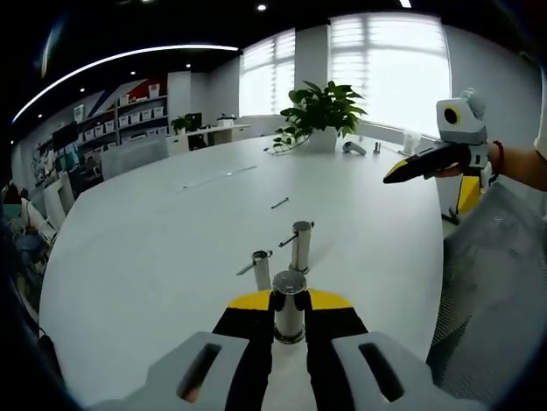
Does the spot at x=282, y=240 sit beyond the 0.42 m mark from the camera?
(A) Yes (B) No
B

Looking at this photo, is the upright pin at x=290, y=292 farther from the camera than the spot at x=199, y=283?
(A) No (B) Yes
A

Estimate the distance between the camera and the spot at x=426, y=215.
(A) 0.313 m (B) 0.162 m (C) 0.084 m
A

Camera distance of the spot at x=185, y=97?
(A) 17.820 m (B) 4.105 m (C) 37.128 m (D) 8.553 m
B

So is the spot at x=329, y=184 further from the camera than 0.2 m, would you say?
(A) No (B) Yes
B

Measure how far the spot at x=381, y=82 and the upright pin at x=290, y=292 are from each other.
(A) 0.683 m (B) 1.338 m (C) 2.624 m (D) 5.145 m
C

